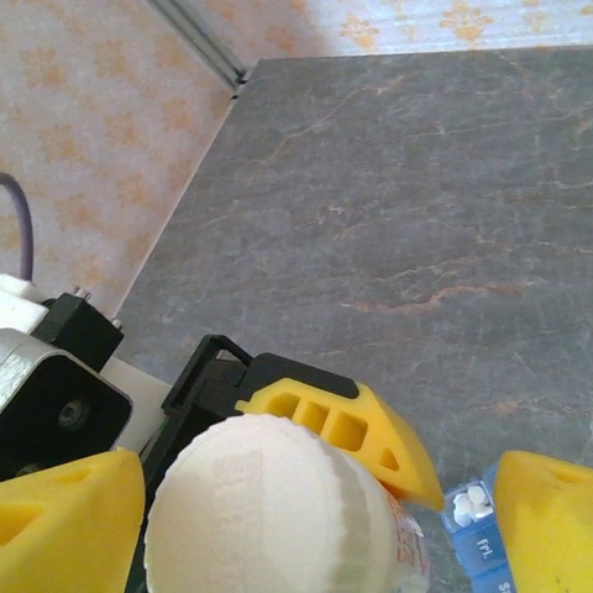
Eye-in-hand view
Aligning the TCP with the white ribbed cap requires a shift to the left.
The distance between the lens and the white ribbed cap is 0.083 m.
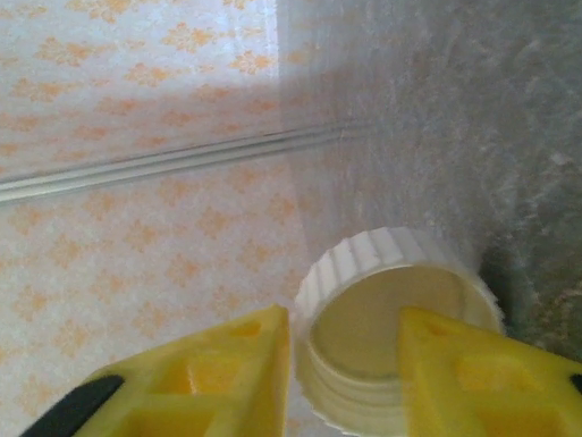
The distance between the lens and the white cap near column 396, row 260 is 0.084 m.
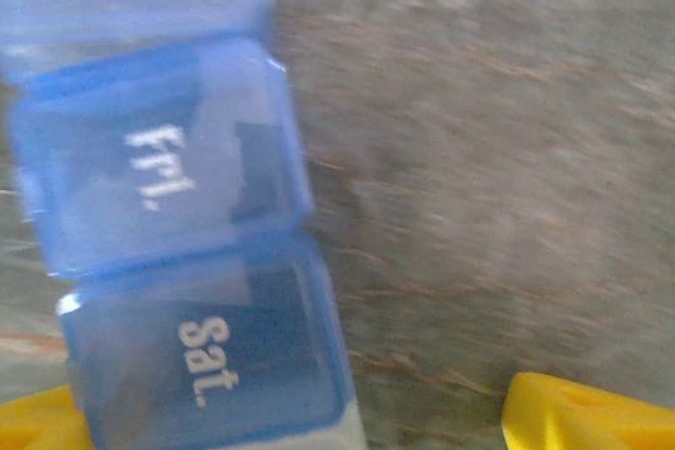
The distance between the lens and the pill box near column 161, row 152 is 0.069 m.
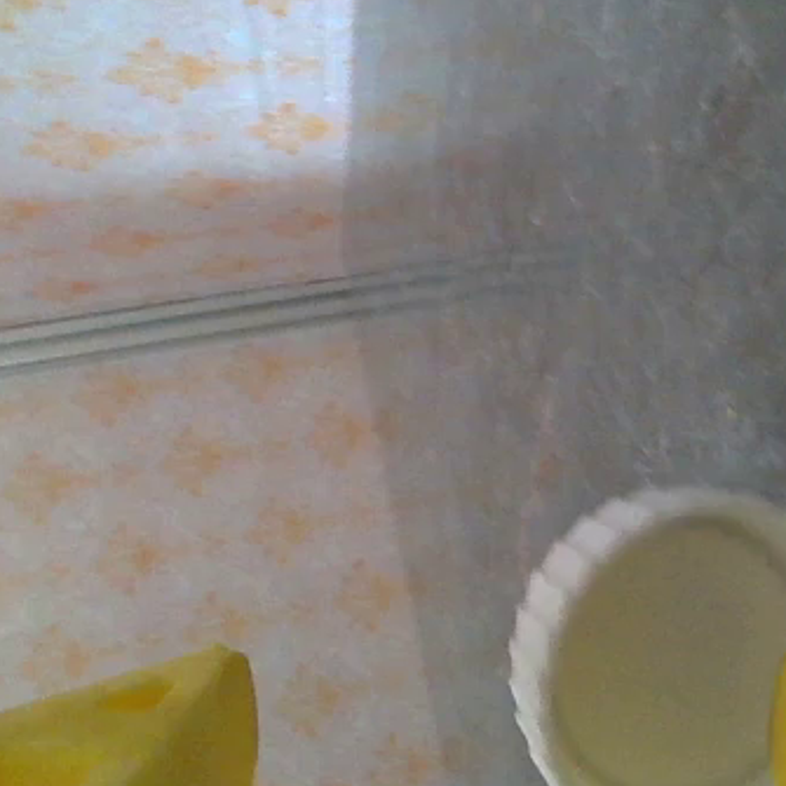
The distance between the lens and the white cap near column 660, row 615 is 0.102 m.
